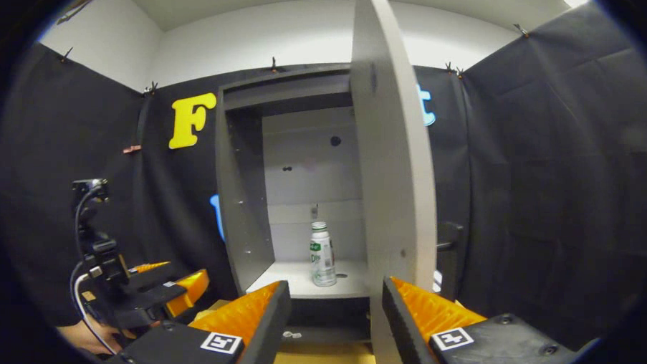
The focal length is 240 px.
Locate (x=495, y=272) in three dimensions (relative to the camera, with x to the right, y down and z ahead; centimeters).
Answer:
(75.4, 46.3, 72.8)

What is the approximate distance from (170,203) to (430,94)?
137.2 cm

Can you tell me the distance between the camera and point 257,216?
70.2cm

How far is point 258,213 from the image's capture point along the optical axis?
711 millimetres

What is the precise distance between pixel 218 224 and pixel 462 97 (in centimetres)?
136.5

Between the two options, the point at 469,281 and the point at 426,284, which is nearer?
the point at 426,284

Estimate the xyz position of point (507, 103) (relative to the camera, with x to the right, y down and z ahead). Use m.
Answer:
(0.744, -0.360, 0.655)

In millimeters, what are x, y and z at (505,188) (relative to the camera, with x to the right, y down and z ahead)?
(747, 36, 727)

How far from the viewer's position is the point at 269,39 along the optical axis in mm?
992

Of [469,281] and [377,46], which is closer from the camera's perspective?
[377,46]

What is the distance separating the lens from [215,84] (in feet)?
3.086

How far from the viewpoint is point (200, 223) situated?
2.996ft

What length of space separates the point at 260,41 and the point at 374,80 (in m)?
1.153

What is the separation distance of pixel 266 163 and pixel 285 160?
7.0 cm

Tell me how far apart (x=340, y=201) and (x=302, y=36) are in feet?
3.287

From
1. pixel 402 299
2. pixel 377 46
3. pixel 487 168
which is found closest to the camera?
pixel 402 299

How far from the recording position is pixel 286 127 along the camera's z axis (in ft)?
2.615

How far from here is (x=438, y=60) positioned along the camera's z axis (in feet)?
3.204

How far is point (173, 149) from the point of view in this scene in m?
0.915

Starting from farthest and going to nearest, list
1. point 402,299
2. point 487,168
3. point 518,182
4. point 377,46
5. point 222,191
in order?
point 487,168
point 518,182
point 222,191
point 377,46
point 402,299

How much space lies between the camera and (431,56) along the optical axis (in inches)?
38.62

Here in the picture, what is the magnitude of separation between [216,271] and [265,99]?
887 mm

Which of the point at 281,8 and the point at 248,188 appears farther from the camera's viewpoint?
the point at 281,8
